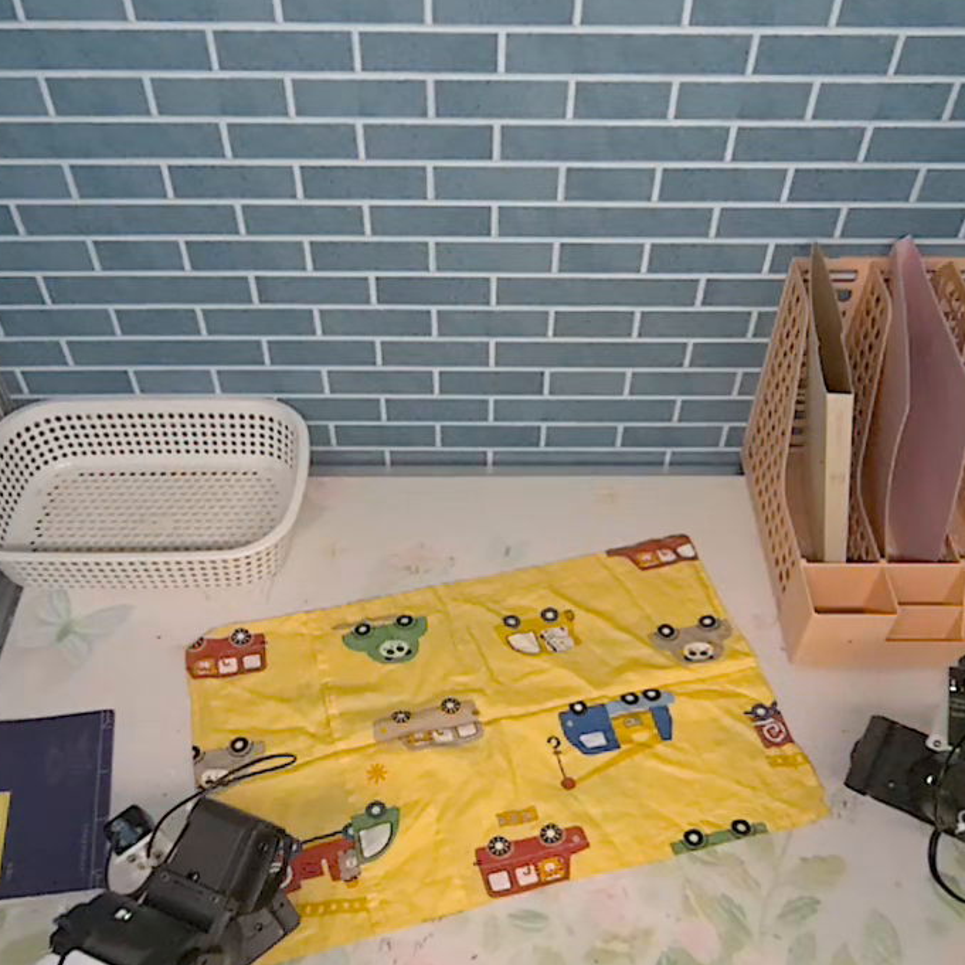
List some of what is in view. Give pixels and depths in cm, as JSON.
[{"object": "dark blue book", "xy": [26, 822], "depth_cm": 93.9}]
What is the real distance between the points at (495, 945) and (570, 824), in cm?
12.9
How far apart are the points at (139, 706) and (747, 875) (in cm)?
59.4
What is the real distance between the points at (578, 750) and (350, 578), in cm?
31.4
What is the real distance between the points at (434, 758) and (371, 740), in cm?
6.4
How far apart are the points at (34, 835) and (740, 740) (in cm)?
65.8
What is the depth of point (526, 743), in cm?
100.0
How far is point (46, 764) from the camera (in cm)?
98.1
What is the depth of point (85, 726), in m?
1.012
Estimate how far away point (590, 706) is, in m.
1.024
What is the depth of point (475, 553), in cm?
115.6
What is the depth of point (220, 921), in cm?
67.3
